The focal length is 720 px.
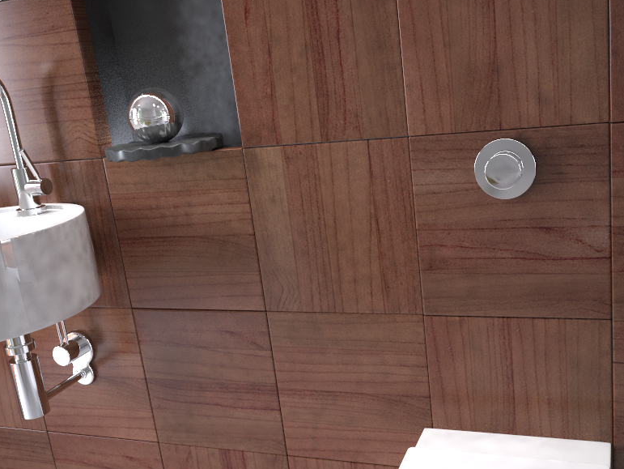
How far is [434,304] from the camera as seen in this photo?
4.12 ft

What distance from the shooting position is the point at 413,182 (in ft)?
3.98

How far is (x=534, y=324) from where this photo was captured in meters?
1.19

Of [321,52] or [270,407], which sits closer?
[321,52]

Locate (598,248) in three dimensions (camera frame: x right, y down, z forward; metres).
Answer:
(0.46, 0.02, 1.12)

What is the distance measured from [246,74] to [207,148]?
15 cm

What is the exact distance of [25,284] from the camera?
1226 millimetres

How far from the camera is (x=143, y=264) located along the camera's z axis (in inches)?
58.4

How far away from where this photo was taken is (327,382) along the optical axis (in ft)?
4.55

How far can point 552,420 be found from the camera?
4.02 feet

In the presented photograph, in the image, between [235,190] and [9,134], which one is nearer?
[235,190]

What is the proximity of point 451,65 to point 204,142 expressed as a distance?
1.53 ft

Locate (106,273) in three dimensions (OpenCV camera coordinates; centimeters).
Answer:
(-43, 8, 153)

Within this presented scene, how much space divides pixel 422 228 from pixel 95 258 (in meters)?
0.69

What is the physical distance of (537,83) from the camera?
3.60ft

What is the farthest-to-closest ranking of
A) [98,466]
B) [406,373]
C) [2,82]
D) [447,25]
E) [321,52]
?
[98,466] > [2,82] > [406,373] > [321,52] > [447,25]

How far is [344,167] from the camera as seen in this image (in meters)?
1.26

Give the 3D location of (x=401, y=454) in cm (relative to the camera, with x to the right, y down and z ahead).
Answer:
(17, 42, 136)

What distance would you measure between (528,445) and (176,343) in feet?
2.40

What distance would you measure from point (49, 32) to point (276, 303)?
68 cm

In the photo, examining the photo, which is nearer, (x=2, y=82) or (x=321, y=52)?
(x=321, y=52)

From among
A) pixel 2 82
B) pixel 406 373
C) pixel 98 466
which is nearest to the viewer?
pixel 406 373

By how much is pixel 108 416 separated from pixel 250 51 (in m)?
0.89
